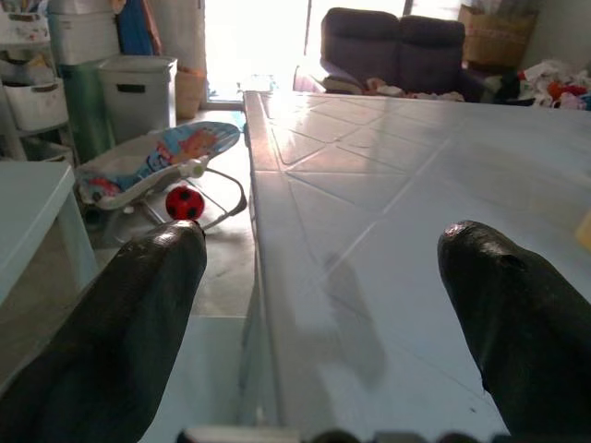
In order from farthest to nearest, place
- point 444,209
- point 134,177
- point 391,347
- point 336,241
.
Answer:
point 134,177 > point 444,209 > point 336,241 > point 391,347

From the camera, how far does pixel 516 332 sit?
0.228 ft

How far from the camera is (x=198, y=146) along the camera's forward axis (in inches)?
59.27

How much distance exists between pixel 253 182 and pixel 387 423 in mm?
231

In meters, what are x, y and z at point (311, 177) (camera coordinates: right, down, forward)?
(0.012, -0.041, 0.354)

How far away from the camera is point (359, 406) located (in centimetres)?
15.8

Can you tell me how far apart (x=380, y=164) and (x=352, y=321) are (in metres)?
0.240

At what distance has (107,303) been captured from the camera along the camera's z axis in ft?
0.207

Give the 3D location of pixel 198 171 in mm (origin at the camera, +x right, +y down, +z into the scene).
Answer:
(-344, -170, 1282)

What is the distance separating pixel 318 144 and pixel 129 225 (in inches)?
42.89

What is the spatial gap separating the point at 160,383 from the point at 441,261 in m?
0.074

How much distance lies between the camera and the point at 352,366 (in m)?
0.175

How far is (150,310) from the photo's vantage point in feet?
0.223

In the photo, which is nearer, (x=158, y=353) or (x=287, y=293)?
(x=158, y=353)

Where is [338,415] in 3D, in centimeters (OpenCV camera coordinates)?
(1.6, 8.0, 15.3)

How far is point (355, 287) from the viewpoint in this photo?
0.732 ft

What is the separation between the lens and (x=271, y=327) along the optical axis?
0.188m

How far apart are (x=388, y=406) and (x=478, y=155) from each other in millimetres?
393

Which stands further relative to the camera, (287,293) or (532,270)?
(287,293)

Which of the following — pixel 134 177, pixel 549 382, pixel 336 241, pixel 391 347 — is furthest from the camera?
pixel 134 177

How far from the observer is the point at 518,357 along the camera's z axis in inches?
2.74

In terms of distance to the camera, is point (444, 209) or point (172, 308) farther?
point (444, 209)

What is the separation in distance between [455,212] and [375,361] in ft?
0.615
